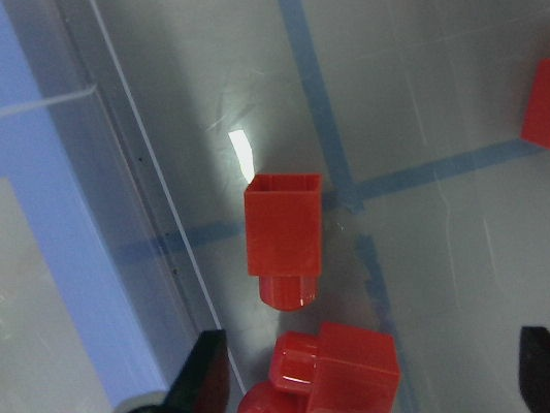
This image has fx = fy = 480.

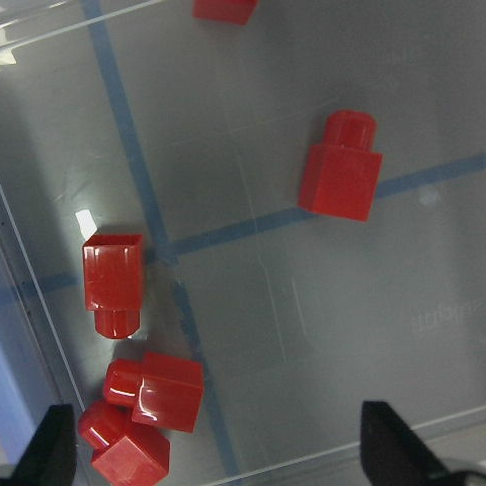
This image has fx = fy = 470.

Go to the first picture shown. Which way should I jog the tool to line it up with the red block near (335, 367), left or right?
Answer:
left
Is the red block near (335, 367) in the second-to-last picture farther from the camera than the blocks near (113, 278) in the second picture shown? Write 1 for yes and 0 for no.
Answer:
0
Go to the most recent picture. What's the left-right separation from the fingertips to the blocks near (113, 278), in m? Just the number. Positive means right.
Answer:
-0.05
